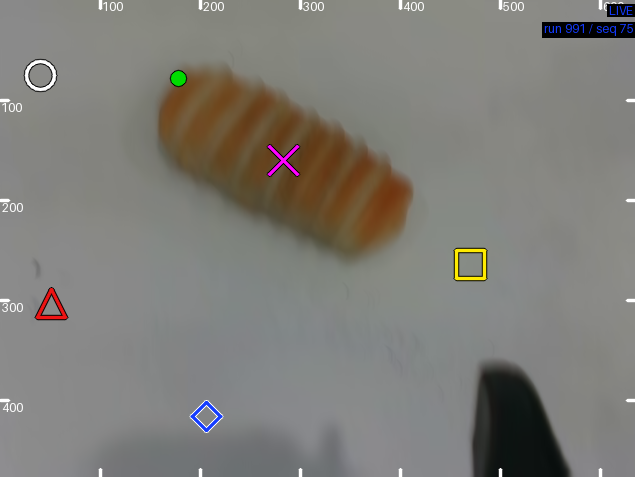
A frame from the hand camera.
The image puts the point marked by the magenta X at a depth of 0.342 meters.
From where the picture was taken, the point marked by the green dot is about 0.351 meters away.
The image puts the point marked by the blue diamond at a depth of 0.336 meters.
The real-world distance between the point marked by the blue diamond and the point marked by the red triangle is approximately 0.092 meters.
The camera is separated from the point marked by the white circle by 0.390 meters.
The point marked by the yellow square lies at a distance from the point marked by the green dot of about 0.177 meters.
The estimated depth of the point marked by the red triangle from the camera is 0.348 meters.
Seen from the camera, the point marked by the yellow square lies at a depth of 0.378 meters.
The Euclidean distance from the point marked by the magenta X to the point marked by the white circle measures 0.148 meters.
